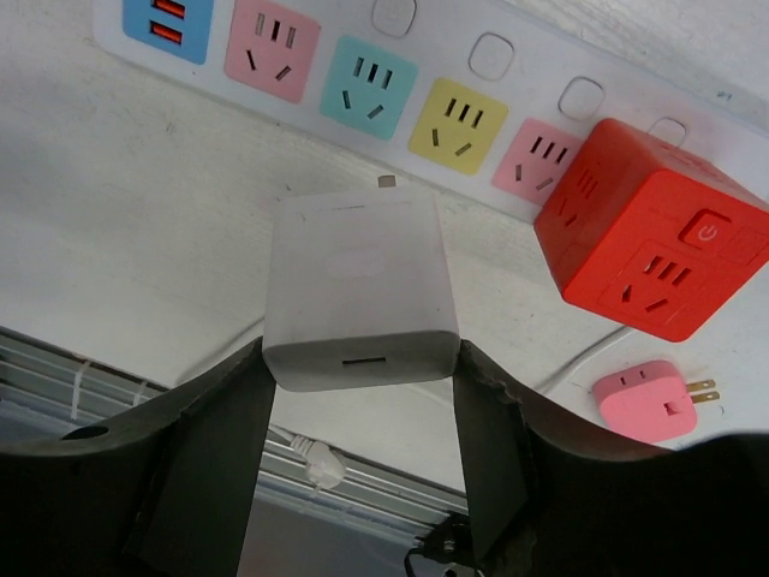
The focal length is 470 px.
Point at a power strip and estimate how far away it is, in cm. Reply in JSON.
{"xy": [465, 95], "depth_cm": 19.5}
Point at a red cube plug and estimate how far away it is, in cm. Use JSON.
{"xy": [650, 235], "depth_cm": 16.3}
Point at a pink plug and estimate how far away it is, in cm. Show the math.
Position in the image: (644, 402)
Opposite edges: (605, 418), (713, 382)
Apparent size = sqrt((713 - 605)**2 + (418 - 382)**2) = 114 px
True size ~ 7.2 cm
Depth = focal length * true size / apparent size = 470 * 7.2 / 114 = 29.7 cm
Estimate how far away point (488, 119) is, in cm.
20.1
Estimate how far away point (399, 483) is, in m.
0.42
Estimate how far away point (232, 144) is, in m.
0.25
